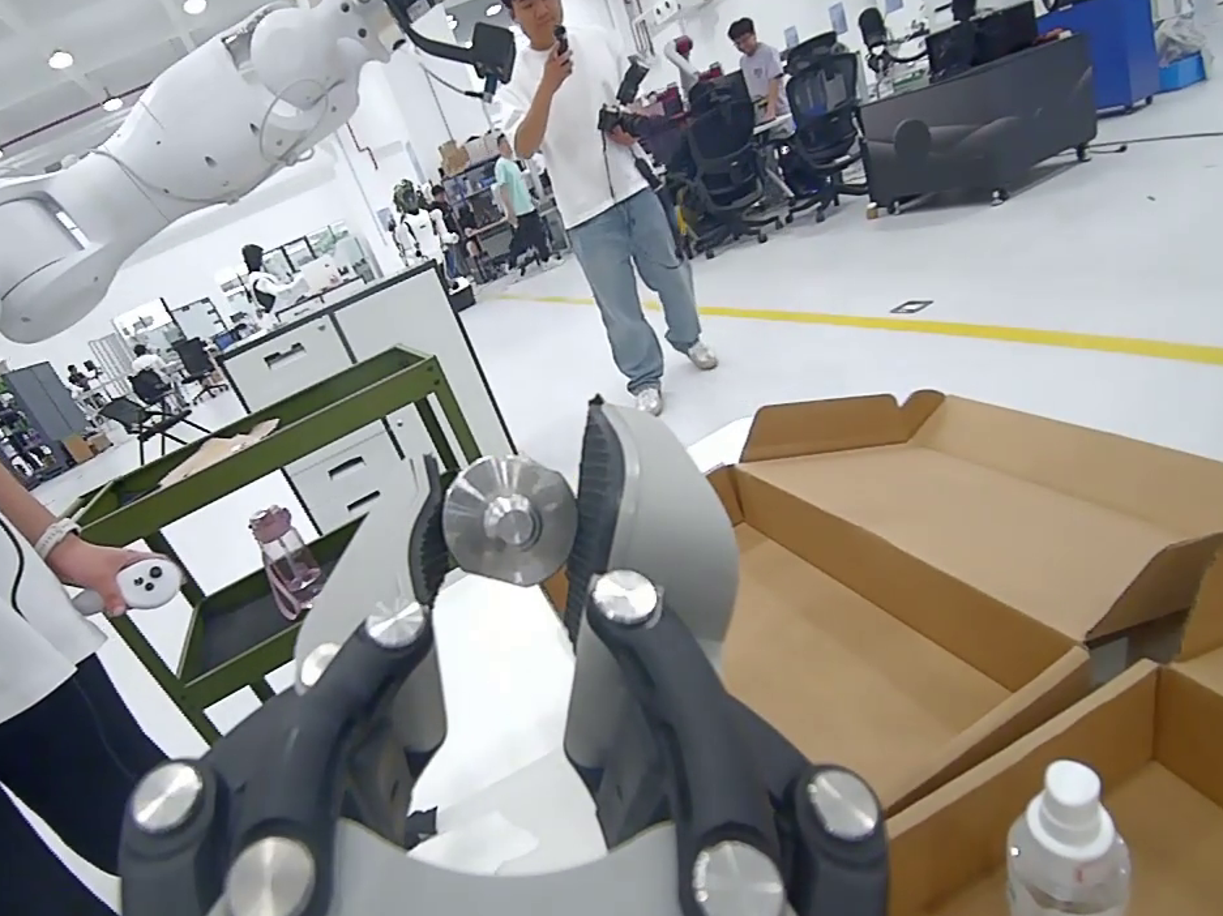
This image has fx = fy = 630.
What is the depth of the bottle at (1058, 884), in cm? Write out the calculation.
Actual span ~ 3.9 cm
Endpoints: (1006, 884), (1130, 884)
Span in pixels = 1130 - 1006 = 124 px
Distance = focal length * actual span / span in pixels = 630 * 3.9 / 124 = 19.8 cm
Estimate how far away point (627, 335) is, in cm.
240.0
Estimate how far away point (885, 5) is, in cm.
350.6
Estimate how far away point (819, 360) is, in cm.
217.2
